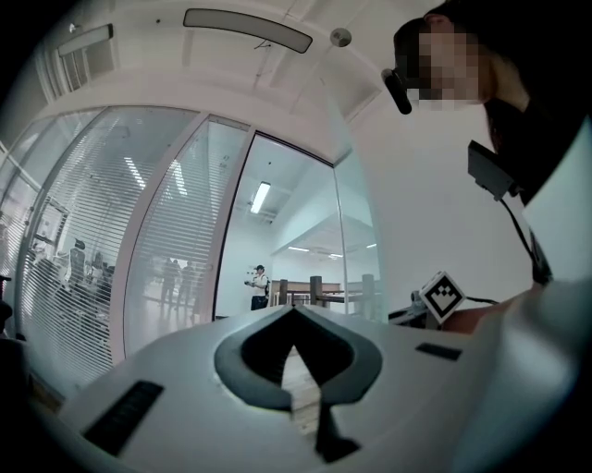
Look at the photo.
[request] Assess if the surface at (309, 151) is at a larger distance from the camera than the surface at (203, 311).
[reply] yes
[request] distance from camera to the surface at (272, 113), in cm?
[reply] 116.7
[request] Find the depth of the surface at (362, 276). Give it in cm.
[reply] 102.7
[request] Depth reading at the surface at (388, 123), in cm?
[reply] 115.0
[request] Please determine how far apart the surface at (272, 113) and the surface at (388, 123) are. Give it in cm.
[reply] 129.4
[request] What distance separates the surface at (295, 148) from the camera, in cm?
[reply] 117.0
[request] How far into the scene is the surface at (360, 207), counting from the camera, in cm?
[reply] 129.5
